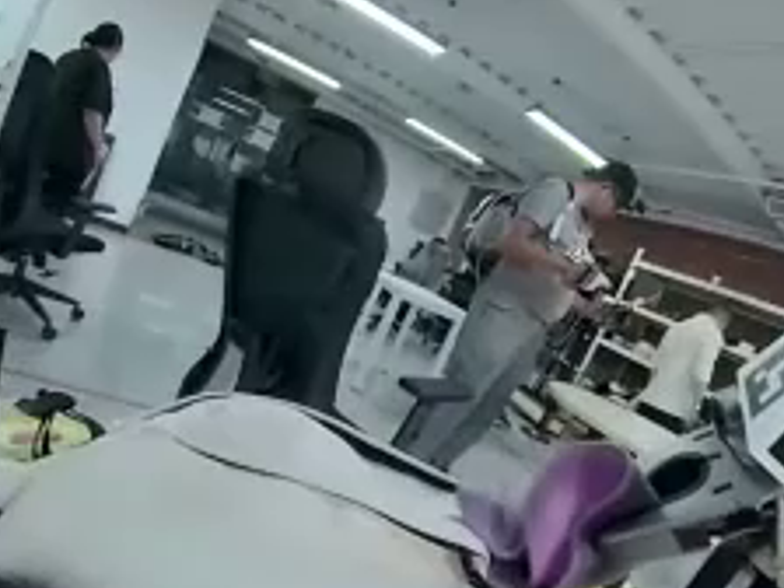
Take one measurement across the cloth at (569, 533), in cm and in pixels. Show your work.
Actual span ≈ 8.7 cm
Endpoints: (539, 471), (593, 582)
Span in pixels = √((593 − 539)² + (582 − 471)²) = 123 px
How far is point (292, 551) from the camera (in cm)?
25.9
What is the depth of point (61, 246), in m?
2.12
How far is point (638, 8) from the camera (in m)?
2.66
